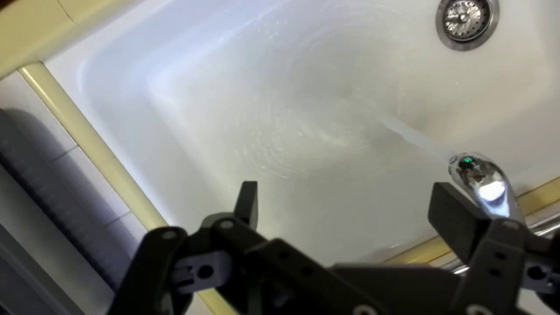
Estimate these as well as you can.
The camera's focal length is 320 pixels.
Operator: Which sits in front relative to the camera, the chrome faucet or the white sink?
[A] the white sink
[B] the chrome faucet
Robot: B
